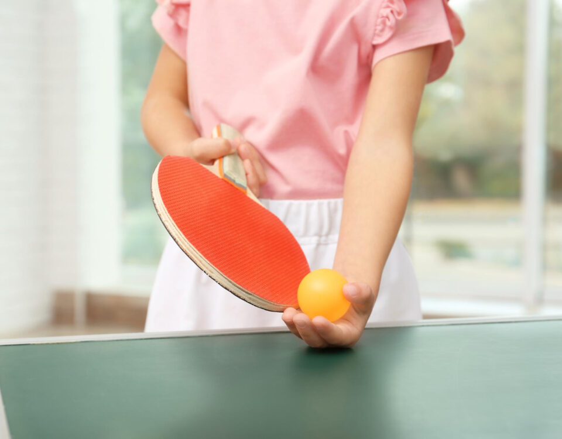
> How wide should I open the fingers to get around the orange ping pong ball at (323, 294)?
0.040 m.
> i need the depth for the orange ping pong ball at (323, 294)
0.715 m.
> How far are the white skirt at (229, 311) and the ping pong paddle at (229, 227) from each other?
0.172 m.
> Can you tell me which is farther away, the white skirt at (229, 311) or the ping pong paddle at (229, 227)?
The white skirt.
